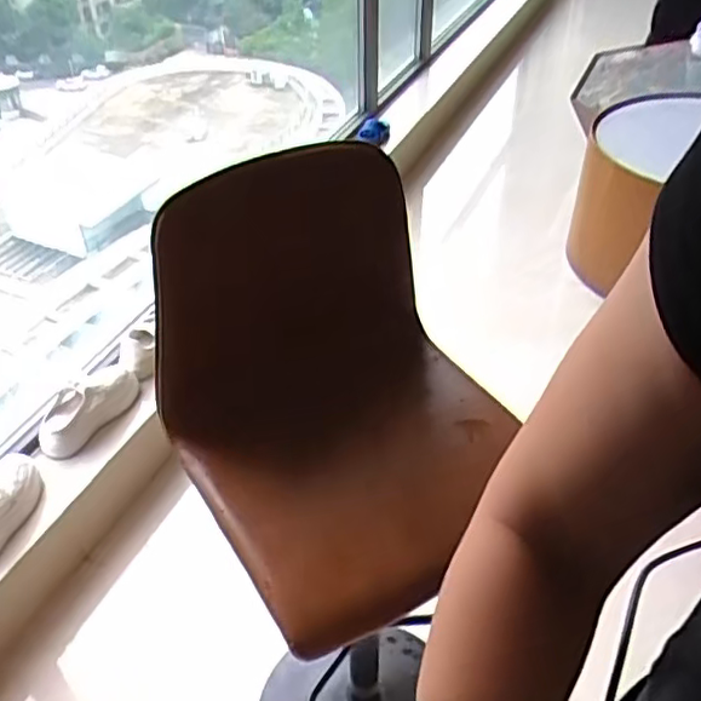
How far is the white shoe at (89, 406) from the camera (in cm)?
168.7
